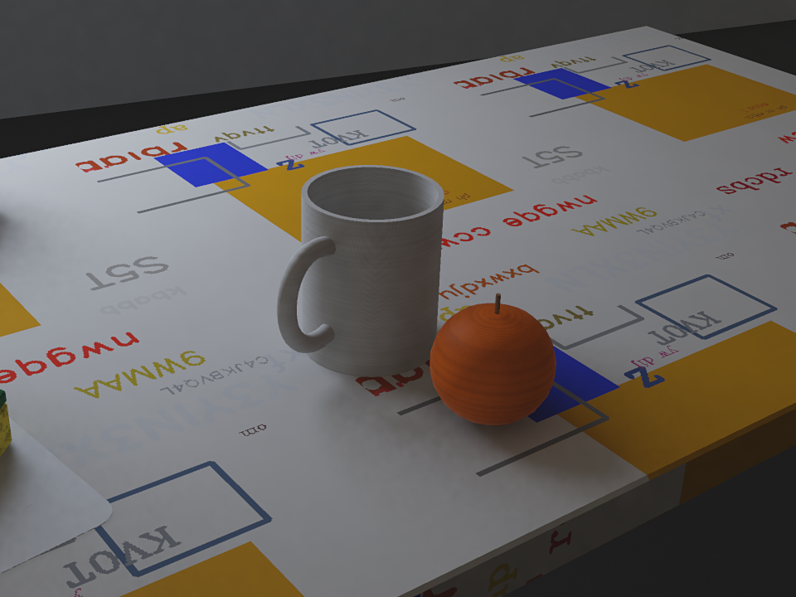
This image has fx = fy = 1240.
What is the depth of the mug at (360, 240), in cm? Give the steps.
Real size ≈ 11.5 cm
Edges: (353, 375), (365, 165)
Size in the image = √((365 - 353)² + (375 - 165)²) = 210 px
Distance from the camera = focal length · real size / size in the image = 1240 · 11.5 / 210 = 67.9 cm
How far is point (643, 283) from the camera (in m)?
0.760
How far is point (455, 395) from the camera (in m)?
0.595
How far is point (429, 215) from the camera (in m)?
0.625
